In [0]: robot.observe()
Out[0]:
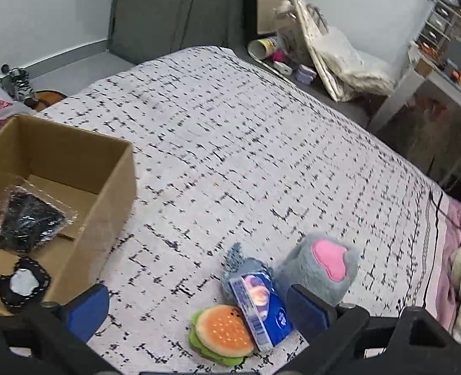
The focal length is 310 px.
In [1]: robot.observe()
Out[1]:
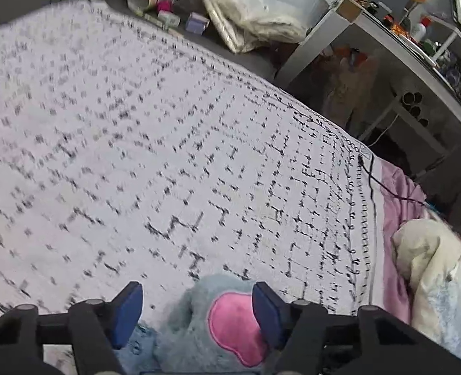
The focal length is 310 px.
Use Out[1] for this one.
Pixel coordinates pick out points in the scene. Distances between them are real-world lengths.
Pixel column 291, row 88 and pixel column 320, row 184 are 484 mm apart.
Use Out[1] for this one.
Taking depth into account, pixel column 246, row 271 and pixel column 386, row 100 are 802 mm apart.
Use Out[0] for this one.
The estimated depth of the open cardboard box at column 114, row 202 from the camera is 275 mm.
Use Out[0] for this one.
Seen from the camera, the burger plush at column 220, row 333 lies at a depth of 250 mm.
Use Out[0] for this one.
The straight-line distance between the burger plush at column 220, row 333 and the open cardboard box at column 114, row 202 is 152 mm.
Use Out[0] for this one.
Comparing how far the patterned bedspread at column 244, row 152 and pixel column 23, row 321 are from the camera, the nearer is pixel column 23, row 321.
